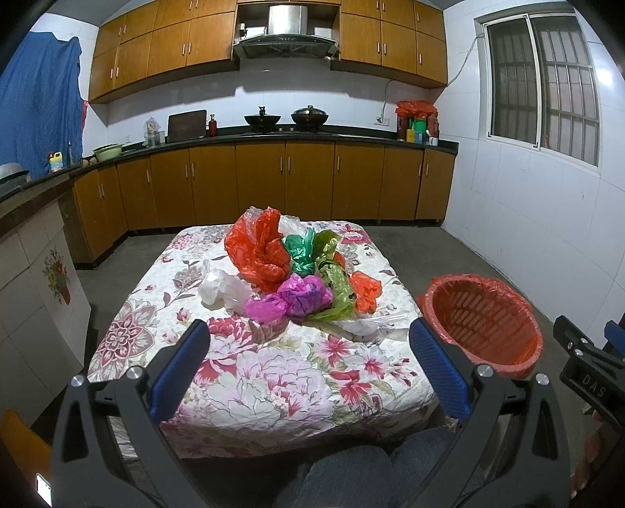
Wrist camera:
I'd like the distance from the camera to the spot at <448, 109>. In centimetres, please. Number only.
175
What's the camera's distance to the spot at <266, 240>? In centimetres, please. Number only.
39
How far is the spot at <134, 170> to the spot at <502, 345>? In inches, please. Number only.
95
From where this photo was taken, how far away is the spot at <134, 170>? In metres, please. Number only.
1.52
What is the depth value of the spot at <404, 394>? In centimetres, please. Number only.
25
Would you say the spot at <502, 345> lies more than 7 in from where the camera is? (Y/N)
Y
